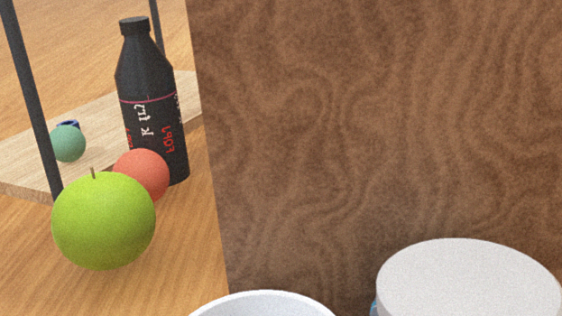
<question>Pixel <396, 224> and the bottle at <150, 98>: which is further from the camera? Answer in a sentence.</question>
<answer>As for pixel <396, 224> and the bottle at <150, 98>, the farther away is the bottle at <150, 98>.</answer>
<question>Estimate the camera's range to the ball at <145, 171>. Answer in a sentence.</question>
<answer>Along the camera's viewing axis, the ball at <145, 171> is 540mm out.</answer>
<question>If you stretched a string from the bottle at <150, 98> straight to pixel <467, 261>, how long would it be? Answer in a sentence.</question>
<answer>In the real scene, the bottle at <150, 98> and pixel <467, 261> are separated by 389mm, point to point.</answer>
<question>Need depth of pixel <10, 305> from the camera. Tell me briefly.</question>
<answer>The camera is separated from pixel <10, 305> by 434mm.</answer>
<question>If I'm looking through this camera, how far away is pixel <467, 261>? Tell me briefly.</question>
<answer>The distance between the lens and pixel <467, 261> is 256mm.</answer>
